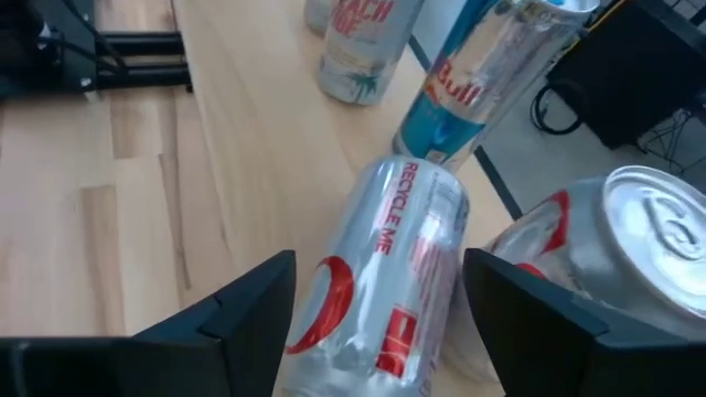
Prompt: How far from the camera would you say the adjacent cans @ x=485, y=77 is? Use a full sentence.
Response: From where the picture was taken, the adjacent cans @ x=485, y=77 is about 18.3 cm away.

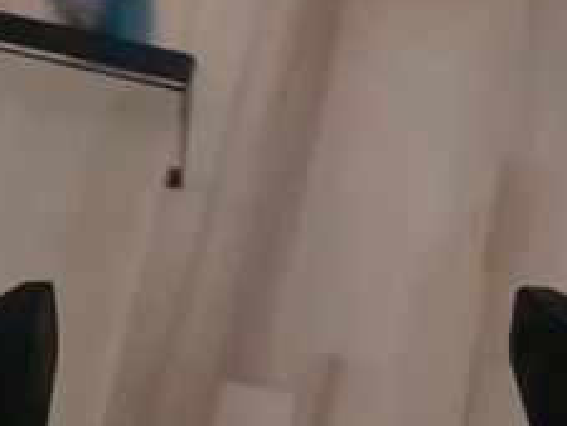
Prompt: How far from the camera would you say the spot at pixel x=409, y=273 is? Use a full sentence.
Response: From where the picture was taken, the spot at pixel x=409, y=273 is about 47.3 cm away.

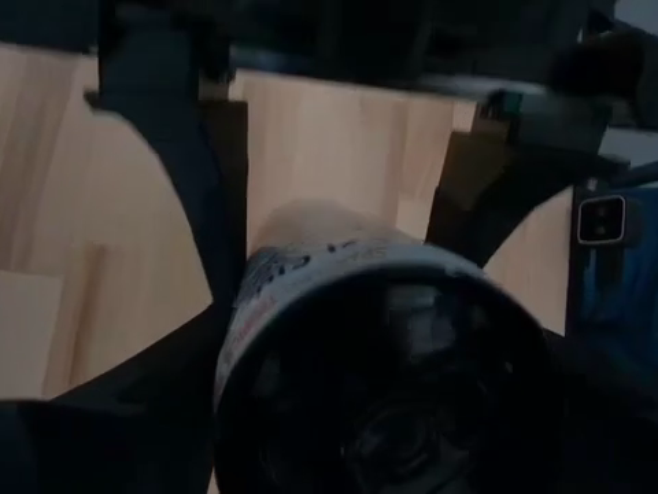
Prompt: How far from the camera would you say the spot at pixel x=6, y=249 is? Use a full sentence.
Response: From where the picture was taken, the spot at pixel x=6, y=249 is about 26.9 cm away.

